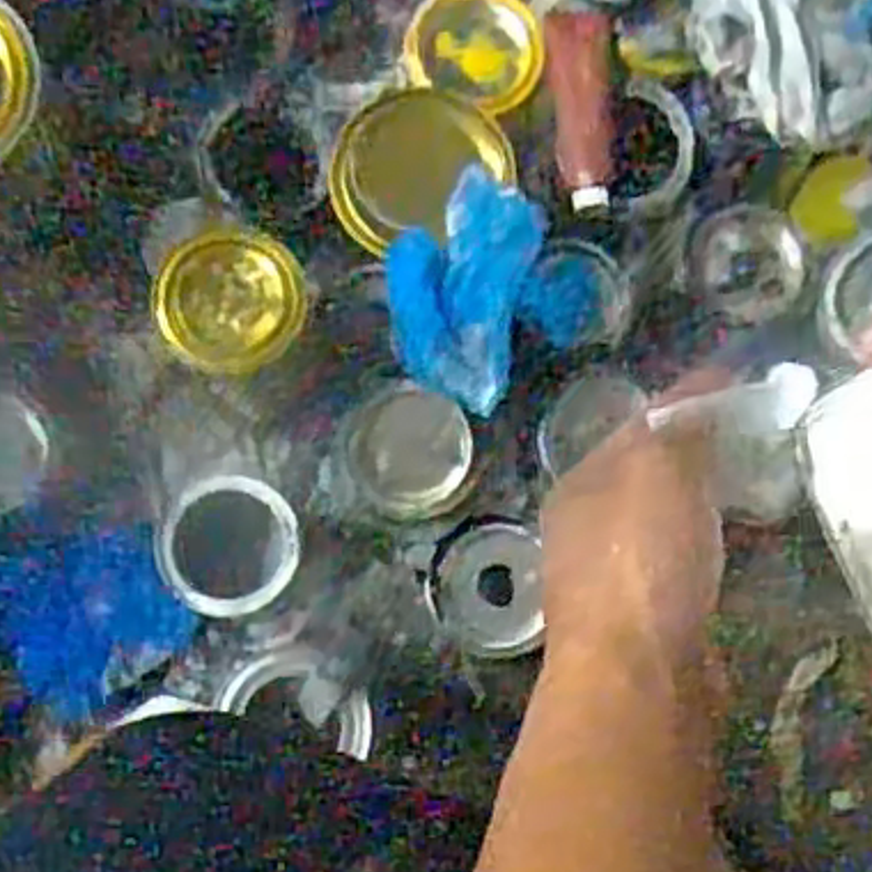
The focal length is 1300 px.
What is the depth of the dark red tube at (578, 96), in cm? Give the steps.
Endpoints: (575, 7), (581, 211)
True size ≈ 11.0 cm
Apparent size = √((581 - 575)² + (211 - 7)²) = 204 px
Distance from the camera = focal length · true size / apparent size = 1300 · 11.0 / 204 = 70.1 cm
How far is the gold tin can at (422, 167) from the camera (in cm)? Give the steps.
Endpoints: (344, 232), (497, 123)
True size ≈ 10.1 cm
Apparent size = √((497 - 344)² + (232 - 123)²) = 188 px
Distance from the camera = focal length · true size / apparent size = 1300 · 10.1 / 188 = 69.8 cm
